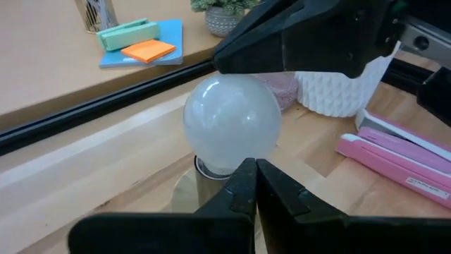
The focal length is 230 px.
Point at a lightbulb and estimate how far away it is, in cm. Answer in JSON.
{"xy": [232, 117], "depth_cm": 12.0}
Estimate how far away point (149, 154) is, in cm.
28.4
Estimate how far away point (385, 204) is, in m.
0.243
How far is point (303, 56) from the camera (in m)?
0.122
